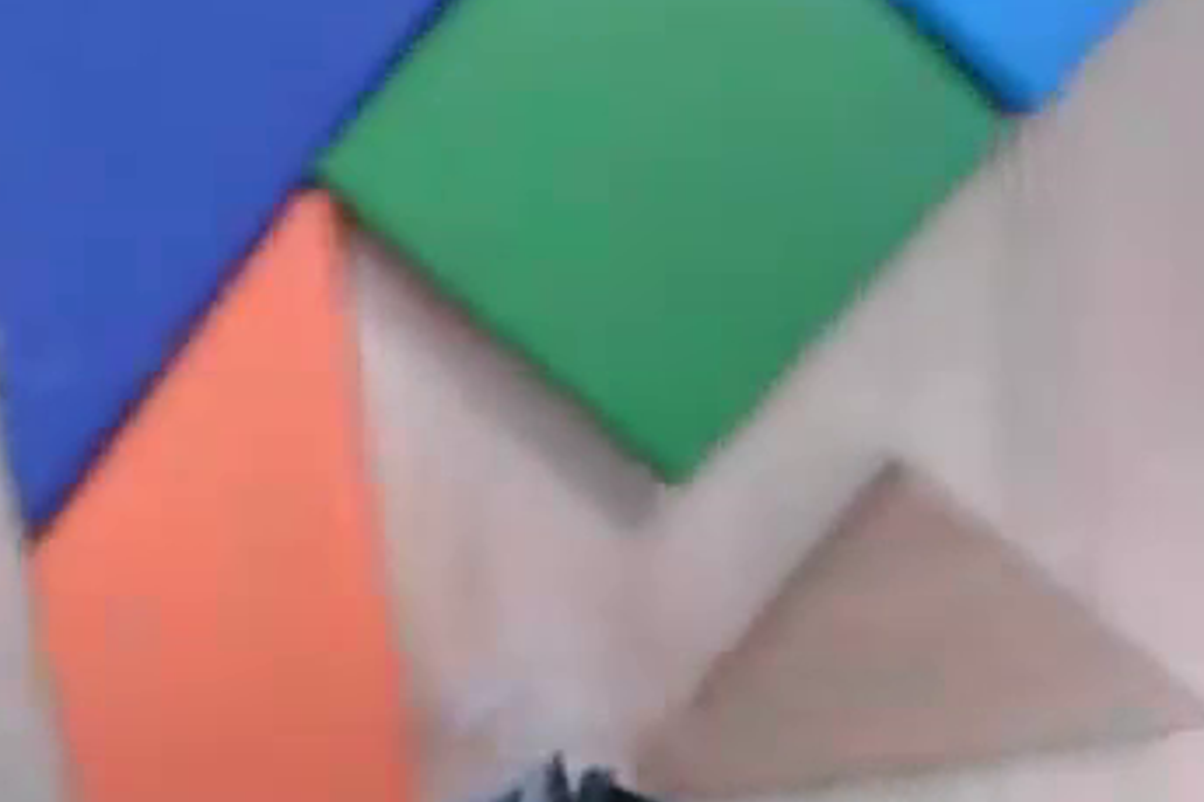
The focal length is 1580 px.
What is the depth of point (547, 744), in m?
0.14
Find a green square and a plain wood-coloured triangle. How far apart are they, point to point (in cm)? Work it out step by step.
Green square: pixel (670, 127), depth: about 11.9 cm
Plain wood-coloured triangle: pixel (918, 646), depth: about 13.6 cm
Difference in the image plane: about 4.6 cm
Depth difference = 13.6 - 11.9 = 1.7 cm
Straight-line distance = sqrt(difference in the image plane^2 + depth difference^2) = sqrt(4.6^2 + 1.7^2) = 4.9 cm
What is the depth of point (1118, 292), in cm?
13.1
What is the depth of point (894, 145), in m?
0.12
